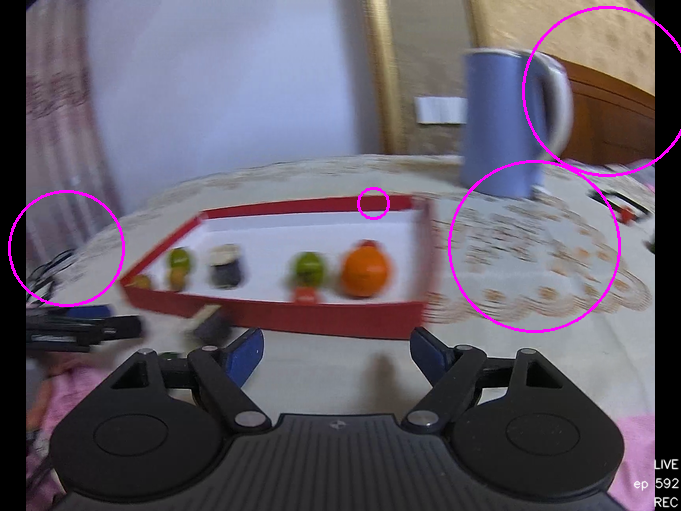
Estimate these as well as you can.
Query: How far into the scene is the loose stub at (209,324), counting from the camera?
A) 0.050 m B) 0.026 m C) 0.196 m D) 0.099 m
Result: C
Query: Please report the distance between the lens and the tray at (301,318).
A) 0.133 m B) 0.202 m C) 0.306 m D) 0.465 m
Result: B
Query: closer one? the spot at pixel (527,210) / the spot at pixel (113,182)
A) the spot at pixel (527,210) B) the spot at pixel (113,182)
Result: A
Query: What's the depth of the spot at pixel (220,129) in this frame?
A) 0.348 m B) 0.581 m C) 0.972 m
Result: C
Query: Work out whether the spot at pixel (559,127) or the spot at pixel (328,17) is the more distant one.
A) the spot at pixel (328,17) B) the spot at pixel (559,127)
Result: A
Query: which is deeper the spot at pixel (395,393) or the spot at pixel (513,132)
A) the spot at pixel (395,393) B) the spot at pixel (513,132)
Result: B
